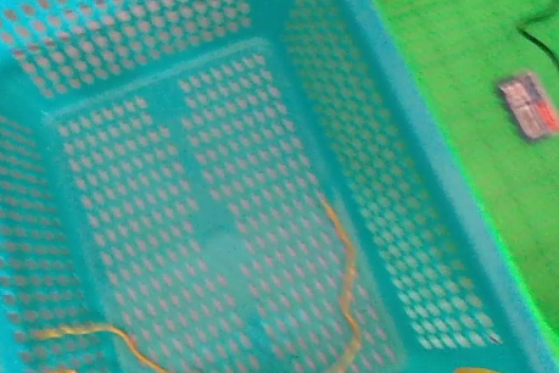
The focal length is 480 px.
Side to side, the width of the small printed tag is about 0.033 meters.
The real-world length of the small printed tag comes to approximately 0.053 meters.
